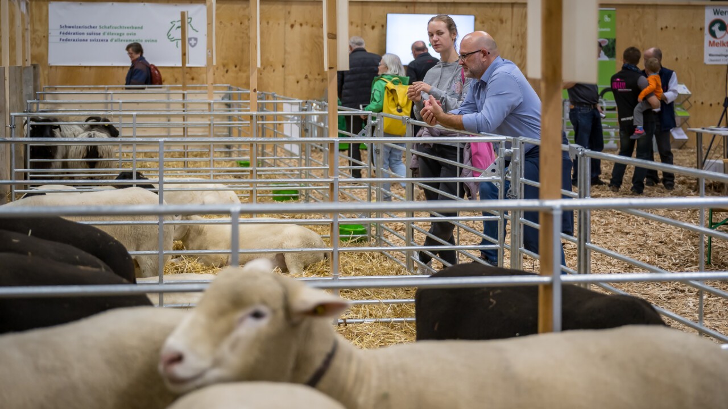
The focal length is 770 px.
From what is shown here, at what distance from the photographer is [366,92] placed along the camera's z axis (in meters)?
11.8

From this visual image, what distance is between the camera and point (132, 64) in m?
14.1

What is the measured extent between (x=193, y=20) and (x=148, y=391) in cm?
1441

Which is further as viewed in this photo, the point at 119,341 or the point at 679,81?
the point at 679,81

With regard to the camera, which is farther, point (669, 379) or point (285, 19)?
point (285, 19)

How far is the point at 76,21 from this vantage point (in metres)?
15.3

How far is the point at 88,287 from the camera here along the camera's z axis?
2420mm

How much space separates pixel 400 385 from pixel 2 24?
745cm

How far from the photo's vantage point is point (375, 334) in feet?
15.4

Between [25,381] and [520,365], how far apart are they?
4.57 ft

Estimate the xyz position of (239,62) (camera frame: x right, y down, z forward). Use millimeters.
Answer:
(-2621, -2979, 16109)

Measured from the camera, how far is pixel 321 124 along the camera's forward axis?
8828 mm

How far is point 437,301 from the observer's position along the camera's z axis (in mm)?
3174

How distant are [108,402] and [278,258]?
429cm

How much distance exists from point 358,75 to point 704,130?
493 cm

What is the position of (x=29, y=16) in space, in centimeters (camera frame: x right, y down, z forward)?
(-661, -373, 1518)

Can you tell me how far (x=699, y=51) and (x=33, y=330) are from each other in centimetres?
1765

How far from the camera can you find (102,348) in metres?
2.20

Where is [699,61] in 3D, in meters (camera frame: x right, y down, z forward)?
(7.56, -3.22, 17.27)

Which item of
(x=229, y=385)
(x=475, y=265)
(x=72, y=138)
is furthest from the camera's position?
(x=72, y=138)

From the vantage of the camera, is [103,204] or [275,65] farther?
[275,65]

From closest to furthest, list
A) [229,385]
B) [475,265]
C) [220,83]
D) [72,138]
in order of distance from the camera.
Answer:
1. [229,385]
2. [475,265]
3. [72,138]
4. [220,83]

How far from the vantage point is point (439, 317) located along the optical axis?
3146 millimetres
